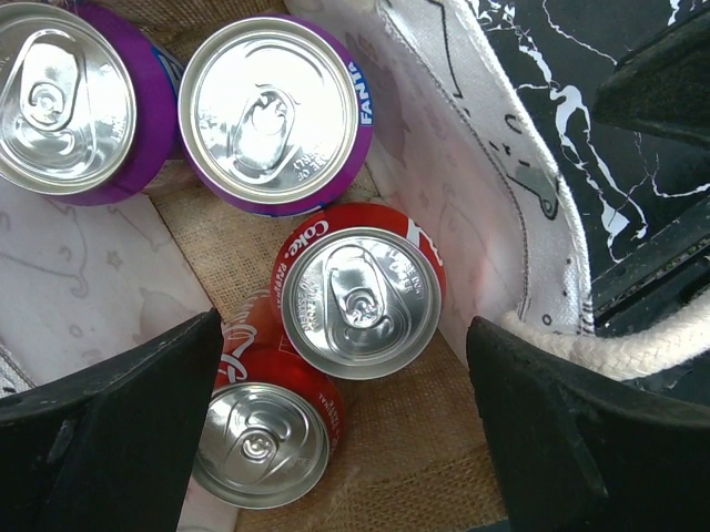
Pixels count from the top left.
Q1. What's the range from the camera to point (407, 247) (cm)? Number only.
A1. 14.3

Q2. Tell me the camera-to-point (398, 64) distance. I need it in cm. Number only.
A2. 13.1

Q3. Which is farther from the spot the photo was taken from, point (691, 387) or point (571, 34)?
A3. point (691, 387)

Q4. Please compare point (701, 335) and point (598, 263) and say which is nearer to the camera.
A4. point (701, 335)

